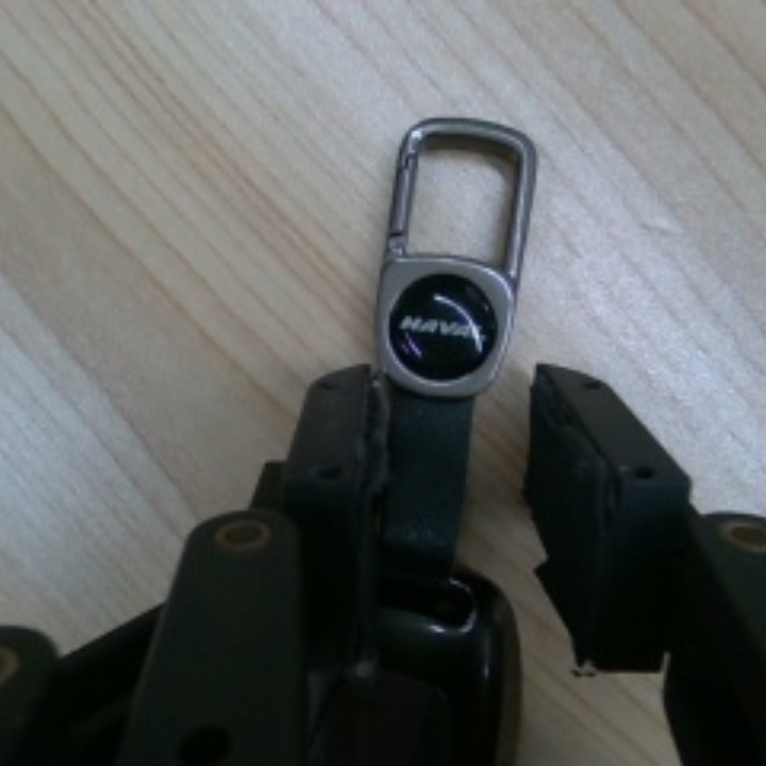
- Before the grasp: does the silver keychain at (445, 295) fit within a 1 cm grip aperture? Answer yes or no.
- no
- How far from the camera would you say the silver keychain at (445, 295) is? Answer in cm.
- ~8.7 cm
